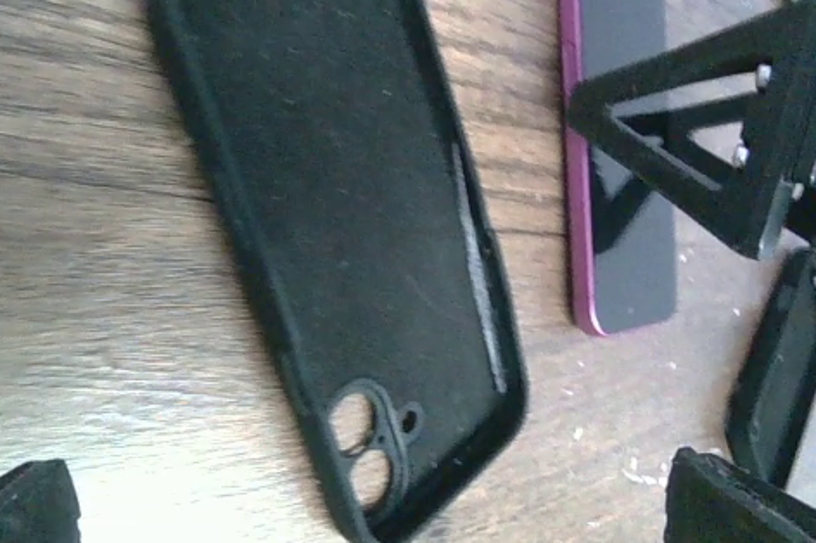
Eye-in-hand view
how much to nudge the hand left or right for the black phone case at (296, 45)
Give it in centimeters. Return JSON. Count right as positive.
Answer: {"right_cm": -1.7}
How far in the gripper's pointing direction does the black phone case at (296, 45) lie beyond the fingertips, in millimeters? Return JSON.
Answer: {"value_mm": 94}
